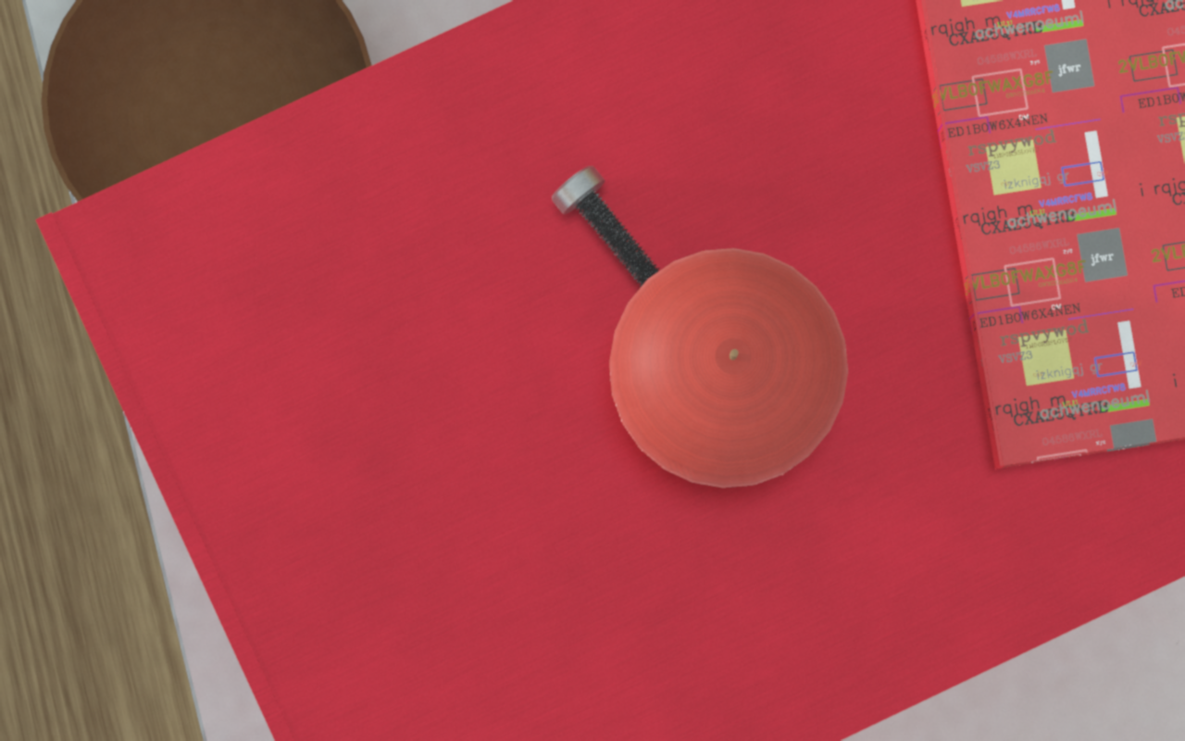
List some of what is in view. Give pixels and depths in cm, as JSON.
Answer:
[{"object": "bolt", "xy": [604, 221], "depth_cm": 114.2}]

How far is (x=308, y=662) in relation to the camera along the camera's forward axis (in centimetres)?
113.8

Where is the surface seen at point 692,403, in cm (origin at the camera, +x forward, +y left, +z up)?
(107.7, -3.3, -1.1)

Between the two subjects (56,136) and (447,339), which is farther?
(56,136)

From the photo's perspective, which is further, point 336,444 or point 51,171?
point 51,171

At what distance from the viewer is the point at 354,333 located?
3.772 ft

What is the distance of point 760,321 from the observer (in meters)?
1.077

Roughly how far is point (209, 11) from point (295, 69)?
2.15 inches

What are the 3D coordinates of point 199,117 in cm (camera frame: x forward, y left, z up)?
(172.3, 20.7, 13.3)

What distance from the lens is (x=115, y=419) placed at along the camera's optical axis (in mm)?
2568

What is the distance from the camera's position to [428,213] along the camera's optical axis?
1154 millimetres

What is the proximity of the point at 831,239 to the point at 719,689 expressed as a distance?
163 mm

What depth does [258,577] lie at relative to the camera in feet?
3.743

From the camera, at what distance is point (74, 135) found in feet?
5.566

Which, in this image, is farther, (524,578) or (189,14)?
(189,14)

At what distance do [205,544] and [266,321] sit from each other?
81 mm

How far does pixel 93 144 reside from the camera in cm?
170.5

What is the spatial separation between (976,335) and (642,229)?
4.84 inches
